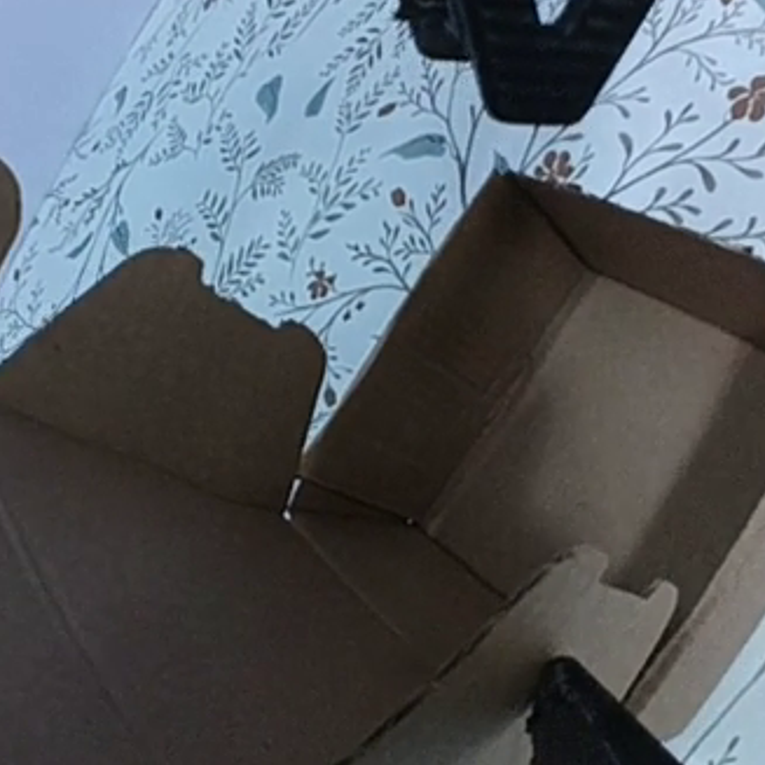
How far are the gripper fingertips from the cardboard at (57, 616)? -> 3.5 cm
